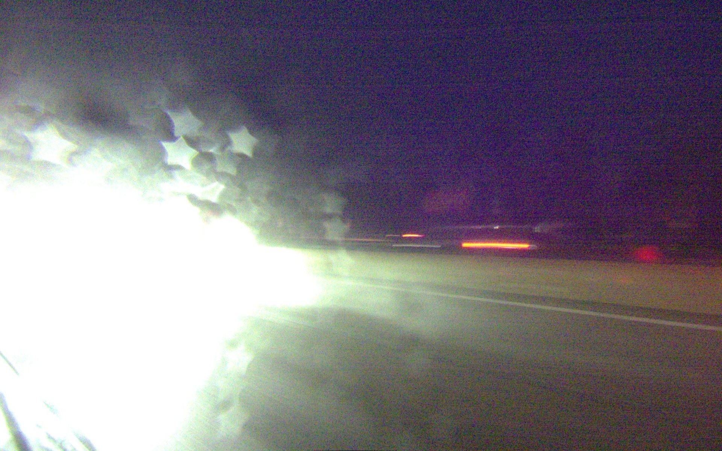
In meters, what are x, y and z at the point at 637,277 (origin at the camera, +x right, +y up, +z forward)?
(5.31, -0.98, 7.05)

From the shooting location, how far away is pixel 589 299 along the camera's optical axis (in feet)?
24.4

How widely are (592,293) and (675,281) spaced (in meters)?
1.29

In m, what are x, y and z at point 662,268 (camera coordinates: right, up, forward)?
(5.55, -0.78, 6.79)

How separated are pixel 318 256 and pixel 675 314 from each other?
963cm

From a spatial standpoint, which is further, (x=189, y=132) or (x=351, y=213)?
(x=351, y=213)

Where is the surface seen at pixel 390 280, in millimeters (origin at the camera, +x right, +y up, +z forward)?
(1022, -1585, 10813)

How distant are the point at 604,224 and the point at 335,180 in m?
28.2

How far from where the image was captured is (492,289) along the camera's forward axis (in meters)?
8.76

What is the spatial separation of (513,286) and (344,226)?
207ft

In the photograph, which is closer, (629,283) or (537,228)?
(629,283)

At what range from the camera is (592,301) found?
7.37m

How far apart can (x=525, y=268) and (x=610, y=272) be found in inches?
62.6

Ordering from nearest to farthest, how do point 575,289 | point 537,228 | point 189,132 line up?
point 189,132 < point 575,289 < point 537,228

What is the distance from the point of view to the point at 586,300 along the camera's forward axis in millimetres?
7481

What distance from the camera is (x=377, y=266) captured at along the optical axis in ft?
37.2

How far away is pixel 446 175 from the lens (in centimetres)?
1146

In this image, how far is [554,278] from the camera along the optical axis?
8065mm

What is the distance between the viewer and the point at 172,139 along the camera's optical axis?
178 centimetres

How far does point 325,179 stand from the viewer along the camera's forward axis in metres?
2.21

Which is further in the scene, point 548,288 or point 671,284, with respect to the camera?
point 548,288

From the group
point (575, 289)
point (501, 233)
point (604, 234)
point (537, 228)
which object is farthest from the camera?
point (604, 234)

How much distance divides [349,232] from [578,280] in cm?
6435
